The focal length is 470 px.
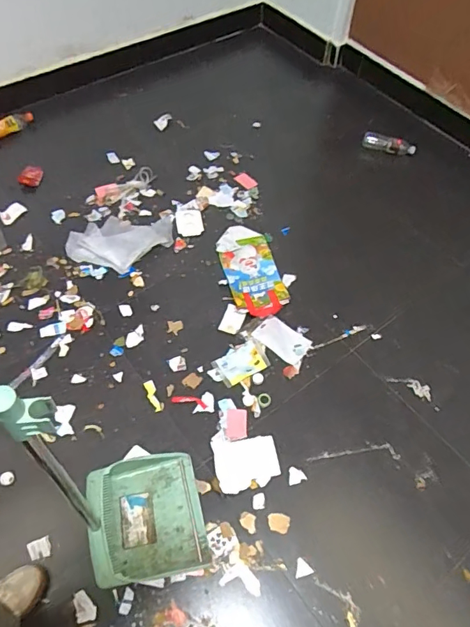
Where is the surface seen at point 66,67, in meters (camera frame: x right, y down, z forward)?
(-0.728, -1.062, 2.018)

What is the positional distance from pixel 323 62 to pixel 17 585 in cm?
239.9

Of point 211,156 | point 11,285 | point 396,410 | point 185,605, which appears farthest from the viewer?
point 211,156

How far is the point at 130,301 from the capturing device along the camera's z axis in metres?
1.558

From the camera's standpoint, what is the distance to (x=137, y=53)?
2.181m

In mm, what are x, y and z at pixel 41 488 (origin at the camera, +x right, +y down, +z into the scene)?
(-505, 458, 1222)

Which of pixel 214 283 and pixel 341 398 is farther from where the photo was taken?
pixel 214 283

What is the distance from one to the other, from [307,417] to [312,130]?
1.354 m

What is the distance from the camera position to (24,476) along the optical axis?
4.055ft

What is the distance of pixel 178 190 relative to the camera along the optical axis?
181.5 centimetres

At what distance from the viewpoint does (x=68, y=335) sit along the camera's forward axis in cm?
147.6

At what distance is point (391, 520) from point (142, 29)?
2.149 m

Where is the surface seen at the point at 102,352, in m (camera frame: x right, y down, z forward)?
(-0.411, 0.122, 1.451)

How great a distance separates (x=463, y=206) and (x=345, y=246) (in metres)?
0.550

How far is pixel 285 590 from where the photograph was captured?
113.3 cm

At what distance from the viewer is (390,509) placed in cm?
126.0

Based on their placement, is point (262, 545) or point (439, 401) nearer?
point (262, 545)

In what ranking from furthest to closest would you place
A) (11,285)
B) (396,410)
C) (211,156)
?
(211,156) > (11,285) > (396,410)

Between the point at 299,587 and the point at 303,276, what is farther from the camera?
the point at 303,276

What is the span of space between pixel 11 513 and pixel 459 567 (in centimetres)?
115.2

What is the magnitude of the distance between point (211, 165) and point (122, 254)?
1.859 ft

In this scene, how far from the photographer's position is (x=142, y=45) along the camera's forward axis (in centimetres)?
214.8

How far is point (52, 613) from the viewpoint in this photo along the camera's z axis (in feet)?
3.533
